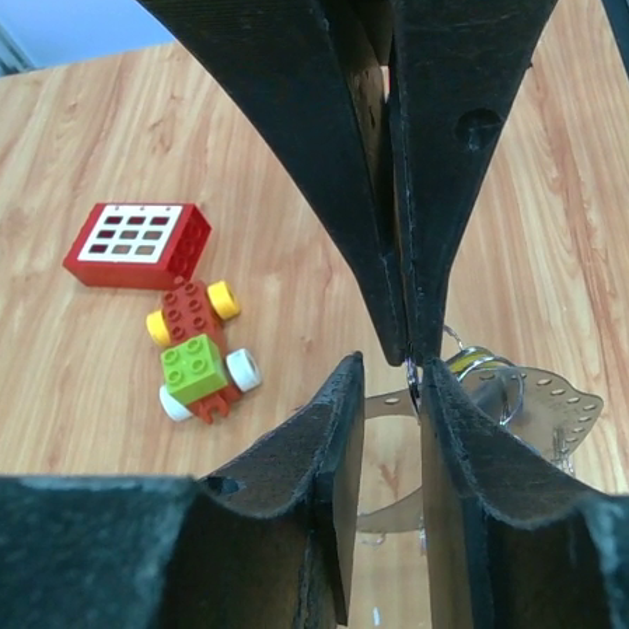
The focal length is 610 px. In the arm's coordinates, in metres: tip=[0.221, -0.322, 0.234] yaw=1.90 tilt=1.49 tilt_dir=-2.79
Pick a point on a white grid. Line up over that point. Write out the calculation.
White grid: at (133, 226)
Spot straight below the gripper: (393, 369)
Error right in the picture ≈ -0.258 m
Error up in the picture ≈ 0.243 m
Picture right, in the arm's axes = (cos(yaw), sin(yaw)) = (cos(1.90), sin(1.90)) = (-0.323, 0.946)
Picture up, in the arm's axes = (-sin(yaw), cos(yaw)) = (-0.946, -0.323)
Move = error right * picture right + error up * picture up = -0.258 * (-0.323, 0.946) + 0.243 * (-0.946, -0.323) = (-0.147, -0.323) m
Goal = tip + move = (0.221, -0.322) + (-0.147, -0.323) = (0.074, -0.645) m
Distance to move = sqrt((-0.147)^2 + (-0.323)^2) = 0.355 m
Already lined up (within 0.02 m)? 0.355 >= 0.02, so no
